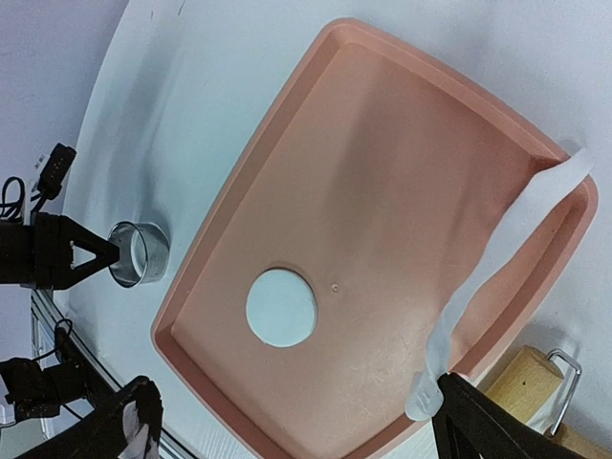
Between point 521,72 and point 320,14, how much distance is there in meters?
0.178

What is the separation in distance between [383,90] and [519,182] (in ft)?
0.378

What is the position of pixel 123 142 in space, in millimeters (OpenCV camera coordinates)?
(-223, -112, 370)

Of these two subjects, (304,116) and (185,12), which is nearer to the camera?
(304,116)

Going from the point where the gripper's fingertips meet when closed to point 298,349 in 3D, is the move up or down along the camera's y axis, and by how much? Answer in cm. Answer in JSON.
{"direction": "down", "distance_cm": 4.4}

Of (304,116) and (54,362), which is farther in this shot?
(54,362)

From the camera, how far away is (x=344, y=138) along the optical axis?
9.21 inches

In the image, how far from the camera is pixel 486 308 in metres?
0.193

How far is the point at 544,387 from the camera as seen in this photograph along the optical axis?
154 mm

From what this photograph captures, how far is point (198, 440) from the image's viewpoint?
331mm

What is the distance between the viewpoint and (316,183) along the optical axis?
0.244m

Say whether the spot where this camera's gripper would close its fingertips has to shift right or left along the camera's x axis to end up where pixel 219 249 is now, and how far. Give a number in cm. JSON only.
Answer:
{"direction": "left", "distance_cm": 7.2}

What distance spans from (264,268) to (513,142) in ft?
0.687

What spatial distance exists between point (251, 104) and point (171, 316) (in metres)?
0.216

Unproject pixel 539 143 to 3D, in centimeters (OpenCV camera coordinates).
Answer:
(14.7, -5.3, 16.0)

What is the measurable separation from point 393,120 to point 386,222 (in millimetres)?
73

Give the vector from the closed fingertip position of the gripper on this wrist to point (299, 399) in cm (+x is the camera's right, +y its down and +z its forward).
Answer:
(-0.2, 9.1, 15.9)

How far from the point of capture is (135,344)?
0.368 meters

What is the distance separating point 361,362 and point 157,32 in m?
0.441

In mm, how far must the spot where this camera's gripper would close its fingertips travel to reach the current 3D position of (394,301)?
143

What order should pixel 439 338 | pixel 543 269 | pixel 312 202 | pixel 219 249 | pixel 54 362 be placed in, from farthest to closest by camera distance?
pixel 54 362 > pixel 219 249 > pixel 312 202 > pixel 543 269 > pixel 439 338

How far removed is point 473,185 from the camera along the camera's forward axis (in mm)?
196

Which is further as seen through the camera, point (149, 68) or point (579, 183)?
point (149, 68)

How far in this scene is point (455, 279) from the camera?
0.666ft

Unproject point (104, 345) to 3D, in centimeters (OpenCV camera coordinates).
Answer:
(-28.4, 16.8, 40.4)

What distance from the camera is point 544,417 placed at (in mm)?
181

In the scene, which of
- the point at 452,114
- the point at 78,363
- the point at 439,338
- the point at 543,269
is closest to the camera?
the point at 439,338
